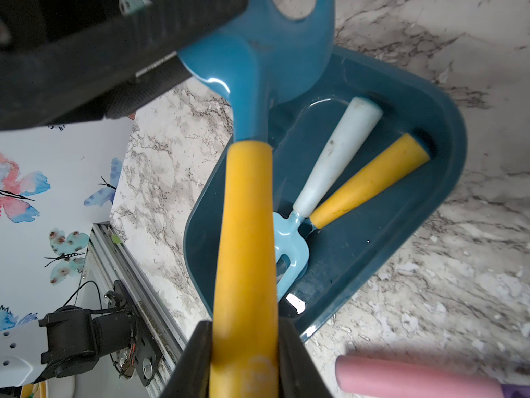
What left-right shift would put the TCP in line with the light-blue fork near (292, 245)? Reply in plain English. To line the gripper up with the light-blue fork near (292, 245), it needs to move 4.8 cm right.
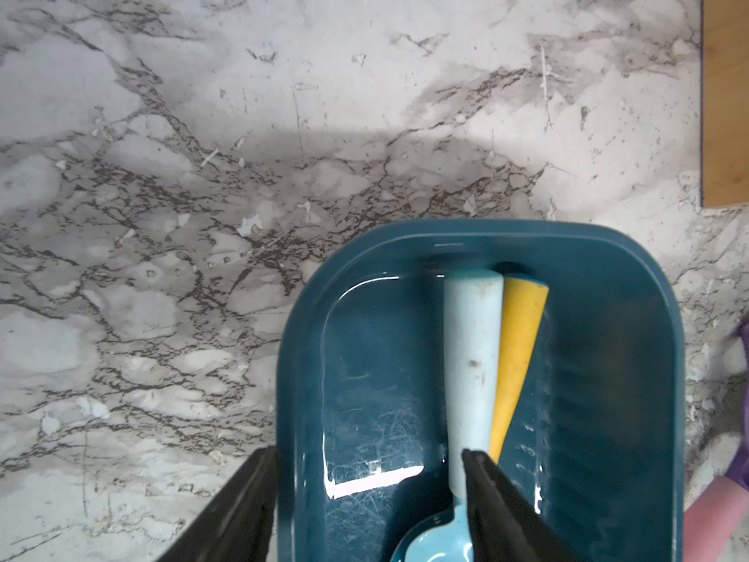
What left-right shift would put the TCP in line with the light-blue fork near (472, 351)? Reply in plain English. To line the gripper up with the light-blue fork near (472, 351), it needs to move 4.9 cm right.
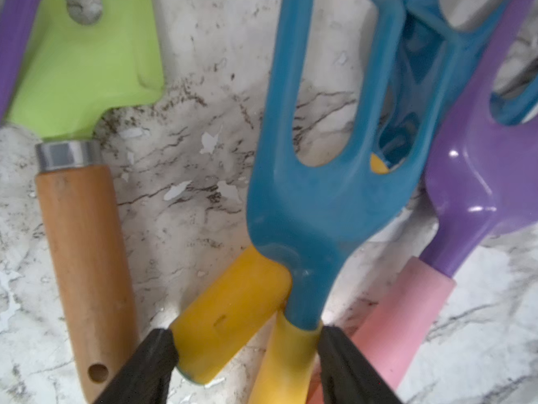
What left-right shift would put the TCP in line with the wooden handle near (83, 236)? Reply in plain English. To line the gripper up with the wooden handle near (83, 236), it needs to move 5.5 cm left.
